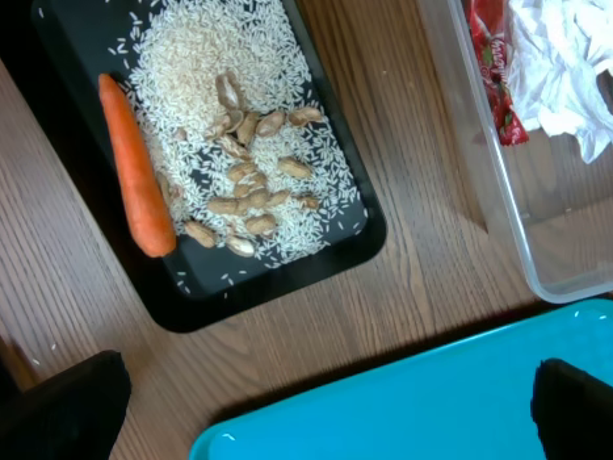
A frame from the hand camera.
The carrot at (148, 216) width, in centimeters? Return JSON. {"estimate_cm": 2}
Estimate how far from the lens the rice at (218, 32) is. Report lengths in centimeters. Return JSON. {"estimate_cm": 30}
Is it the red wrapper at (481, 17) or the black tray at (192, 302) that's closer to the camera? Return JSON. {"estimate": "red wrapper"}
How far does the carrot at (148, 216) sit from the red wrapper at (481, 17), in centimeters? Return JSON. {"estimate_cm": 26}
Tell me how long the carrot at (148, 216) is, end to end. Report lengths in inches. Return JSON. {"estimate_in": 5}
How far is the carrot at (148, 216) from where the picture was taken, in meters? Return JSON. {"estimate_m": 0.31}
